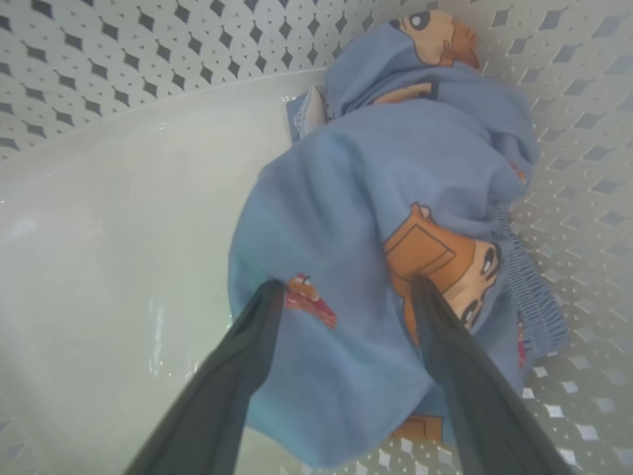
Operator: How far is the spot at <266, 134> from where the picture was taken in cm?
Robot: 17.9cm
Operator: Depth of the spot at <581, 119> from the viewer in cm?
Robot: 9.5cm
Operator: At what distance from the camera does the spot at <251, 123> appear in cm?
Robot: 17.7cm
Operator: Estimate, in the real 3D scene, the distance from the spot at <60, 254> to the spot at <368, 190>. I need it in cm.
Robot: 17.0cm
